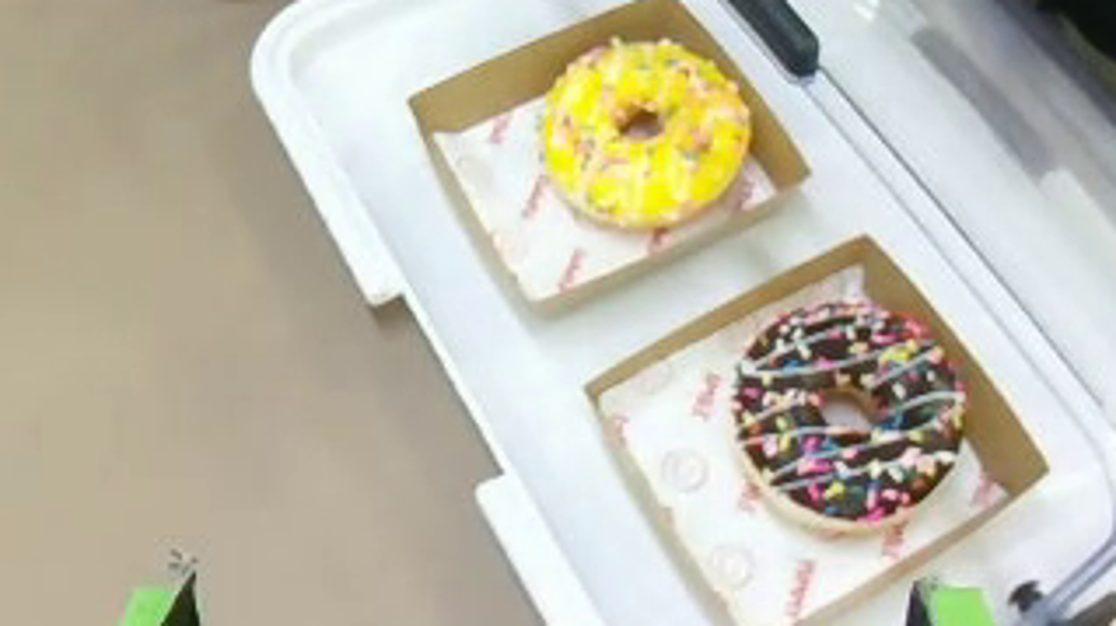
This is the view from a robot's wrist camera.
Would the yellow donut seen at <648, 124> turn out too wide for fingers spreading to 6.6 cm?
Yes.
If the robot picked up the sprinkled donut seen at <844, 480>, which way would it have to carry it in the image to reach the cardboard box seen at <477, 120>, down or up?
Up.
Horizontally, relative to the cardboard box seen at <477, 120>, is the yellow donut seen at <648, 124> left or right in the picture?
Right.
Which way in the image, up or down, should the robot move the sprinkled donut seen at <844, 480> to put it at the yellow donut seen at <648, 124>?
Up.
Across the image, toward the cardboard box seen at <477, 120>, which way does the sprinkled donut seen at <844, 480> need to go? Left or right?
Left.
